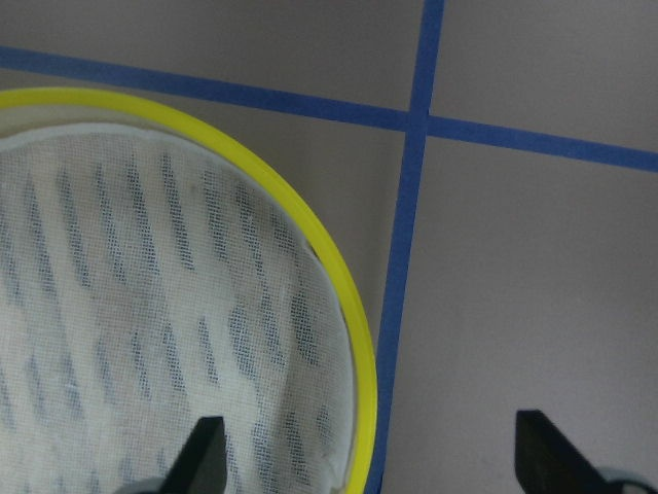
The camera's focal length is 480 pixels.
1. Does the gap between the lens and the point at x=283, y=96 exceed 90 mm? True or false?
true
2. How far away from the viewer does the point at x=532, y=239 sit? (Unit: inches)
9.2 in
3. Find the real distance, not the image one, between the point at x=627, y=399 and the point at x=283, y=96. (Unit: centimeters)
22.8 cm
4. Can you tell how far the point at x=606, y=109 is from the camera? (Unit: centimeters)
23.7 cm
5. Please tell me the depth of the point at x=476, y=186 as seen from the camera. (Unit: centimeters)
23.3 cm
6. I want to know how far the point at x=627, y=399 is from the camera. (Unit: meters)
0.238 m
